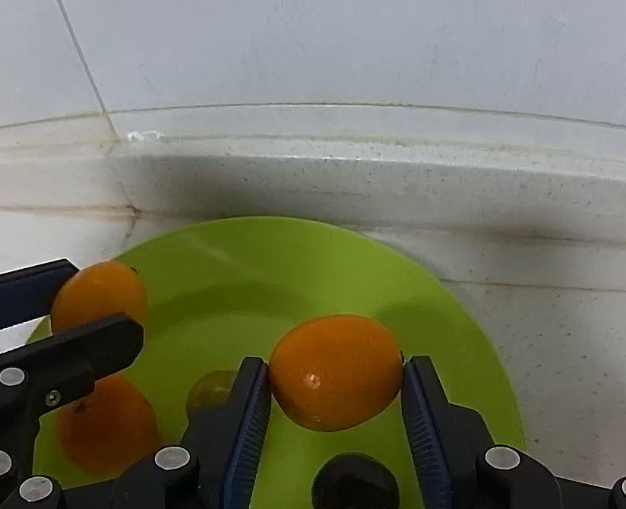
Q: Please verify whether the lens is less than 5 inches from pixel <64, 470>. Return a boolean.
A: False
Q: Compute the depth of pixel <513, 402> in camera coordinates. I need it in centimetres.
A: About 14.7 centimetres.
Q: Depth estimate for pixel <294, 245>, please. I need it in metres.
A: About 0.208 metres.
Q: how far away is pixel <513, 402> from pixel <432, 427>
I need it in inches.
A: About 3.0 inches.
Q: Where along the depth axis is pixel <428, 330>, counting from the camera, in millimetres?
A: About 174 millimetres.
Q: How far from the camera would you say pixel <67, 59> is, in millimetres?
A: About 202 millimetres.
